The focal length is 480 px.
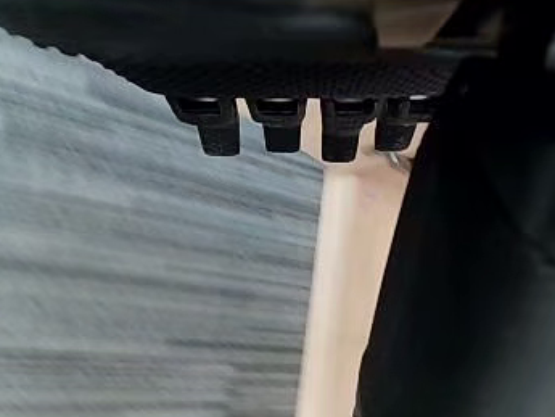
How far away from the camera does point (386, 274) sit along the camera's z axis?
2.38 inches

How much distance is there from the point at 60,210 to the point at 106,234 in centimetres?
6.0

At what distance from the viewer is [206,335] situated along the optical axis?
671 millimetres

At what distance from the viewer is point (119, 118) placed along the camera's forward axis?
640 mm

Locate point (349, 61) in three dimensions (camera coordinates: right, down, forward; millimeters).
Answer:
(10, -20, 65)

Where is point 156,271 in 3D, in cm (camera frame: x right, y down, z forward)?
(-15.9, 8.3, 64.3)

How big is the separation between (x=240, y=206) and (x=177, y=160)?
0.114 m

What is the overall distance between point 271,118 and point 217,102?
0.085 ft

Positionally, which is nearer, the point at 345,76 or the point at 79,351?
the point at 345,76

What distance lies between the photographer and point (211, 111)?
0.405 ft

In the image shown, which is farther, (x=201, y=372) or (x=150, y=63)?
(x=201, y=372)

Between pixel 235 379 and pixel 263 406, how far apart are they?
0.065 meters

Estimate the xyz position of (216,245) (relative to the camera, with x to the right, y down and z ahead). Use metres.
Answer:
(-0.087, 0.053, 0.695)

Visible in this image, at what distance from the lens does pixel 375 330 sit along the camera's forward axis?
0.204ft

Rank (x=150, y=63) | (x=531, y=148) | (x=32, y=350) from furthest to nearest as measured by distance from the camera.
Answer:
(x=32, y=350)
(x=150, y=63)
(x=531, y=148)

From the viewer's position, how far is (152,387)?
2.043 feet

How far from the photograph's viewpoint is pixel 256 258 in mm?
727

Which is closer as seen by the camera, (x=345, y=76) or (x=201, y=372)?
(x=345, y=76)

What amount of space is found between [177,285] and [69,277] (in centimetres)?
13.4

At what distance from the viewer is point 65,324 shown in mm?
578

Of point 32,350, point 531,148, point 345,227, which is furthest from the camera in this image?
point 345,227

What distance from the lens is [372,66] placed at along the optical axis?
0.222 feet

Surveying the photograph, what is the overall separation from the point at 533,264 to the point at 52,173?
620 mm
